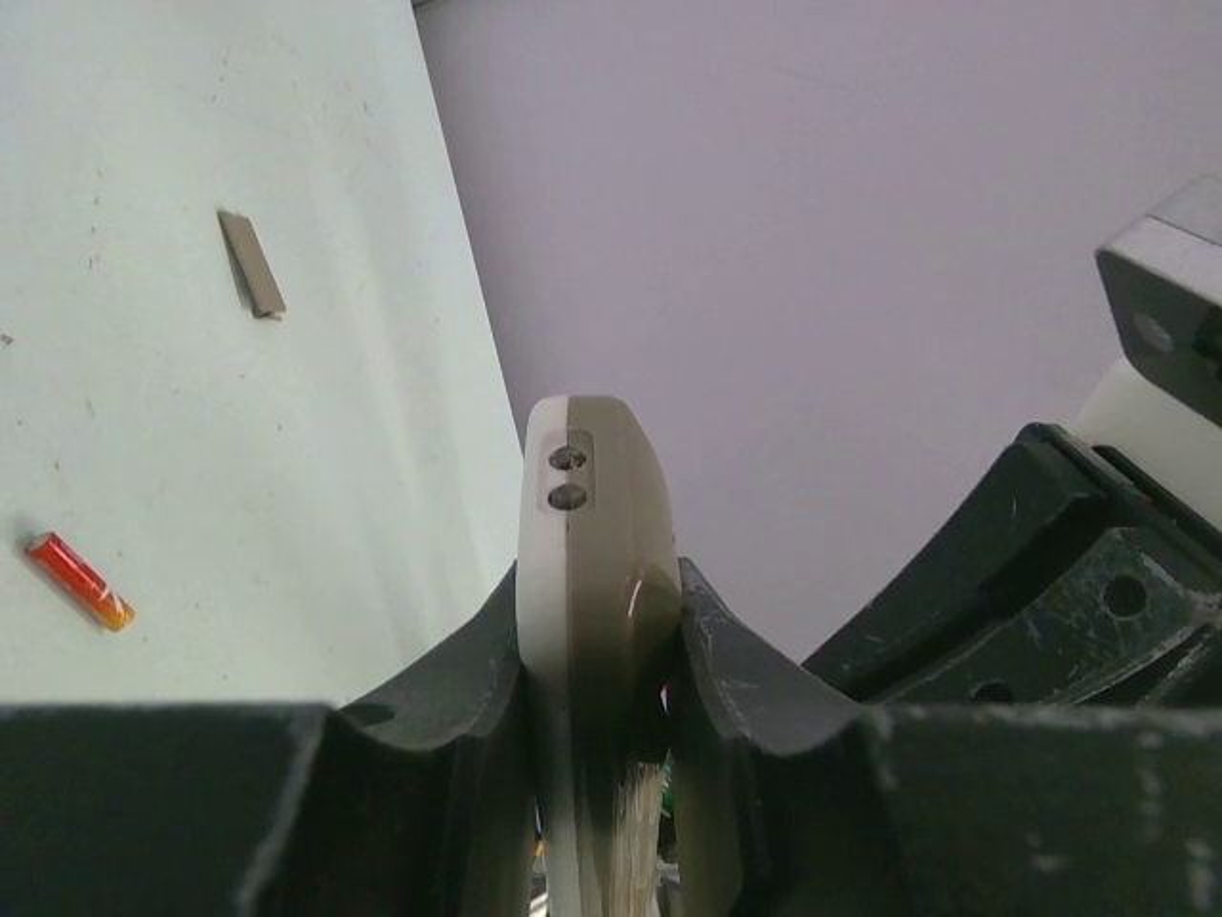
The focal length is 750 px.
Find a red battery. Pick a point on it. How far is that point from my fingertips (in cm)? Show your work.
Where the fingertips would meet: at (608, 553), depth ~ 14.9 cm
Red battery: at (48, 549), depth ~ 25.1 cm
Ahead = object depth - fingertip depth = 25.1 - 14.9 = 10.2 cm
Right of the fingertips ~ -19.2 cm
Down from the fingertips ~ 1.1 cm
Total distance = sqrt(ahead**2 + right**2 + down**2) = sqrt(10.2**2 + (-19.2)**2 + 1.1**2) = 21.8 cm
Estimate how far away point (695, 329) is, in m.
0.795
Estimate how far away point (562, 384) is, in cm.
83.0
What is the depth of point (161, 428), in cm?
32.1
